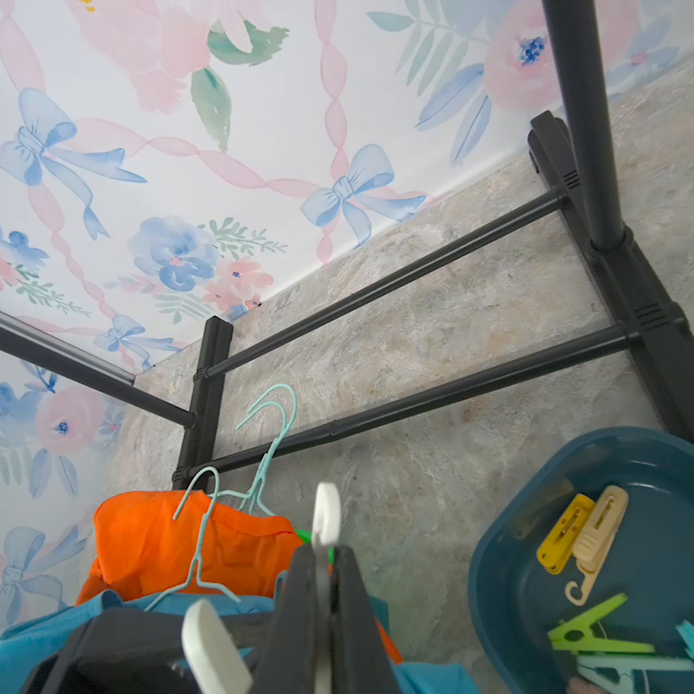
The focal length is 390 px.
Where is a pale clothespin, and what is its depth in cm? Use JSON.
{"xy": [598, 533], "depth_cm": 25.3}
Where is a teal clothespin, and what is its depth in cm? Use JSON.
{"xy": [591, 663], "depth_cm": 24.1}
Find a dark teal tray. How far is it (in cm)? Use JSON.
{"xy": [683, 574], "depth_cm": 24.0}
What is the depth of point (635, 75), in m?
0.435
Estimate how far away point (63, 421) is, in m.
0.811
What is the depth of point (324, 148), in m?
0.507
